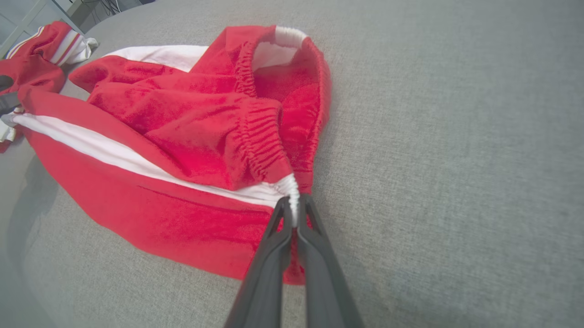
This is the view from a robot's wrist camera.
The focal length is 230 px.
1. closer to camera: the waistband at 263,136 or the surface at 82,261?
A. the surface at 82,261
B. the waistband at 263,136
B
2. Depth reading at the surface at 47,281?
A. 4.6 inches
B. 7.6 inches
C. 12.5 inches
B
3. From where this photo was taken, how far away is the surface at 316,188?
A. 9.0 inches
B. 5.5 inches
B
4. How far does the camera sit from the surface at 218,23?
A. 5.2 inches
B. 10.5 inches
B
5. How far away from the viewer does the surface at 215,176 sit?
A. 5.4 inches
B. 10.2 inches
C. 2.8 inches
D. 1.5 inches
A
6. Work out which of the surface at 281,210 and the surface at 206,81 is closer to the camera.
A. the surface at 281,210
B. the surface at 206,81
A
